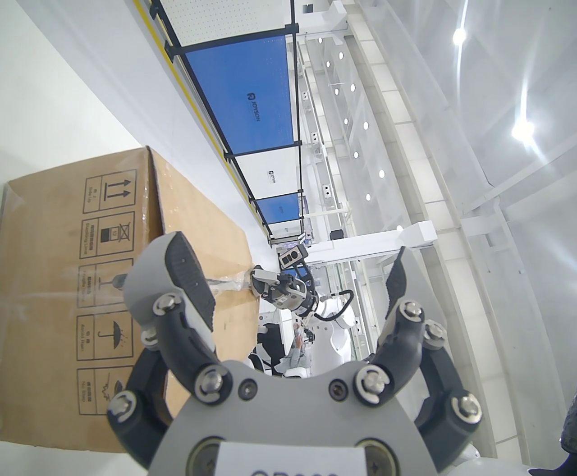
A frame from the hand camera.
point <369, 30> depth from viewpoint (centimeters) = 565
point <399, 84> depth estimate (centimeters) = 529
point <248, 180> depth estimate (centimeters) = 390
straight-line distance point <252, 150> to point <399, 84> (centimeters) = 468
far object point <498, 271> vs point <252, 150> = point <498, 271>
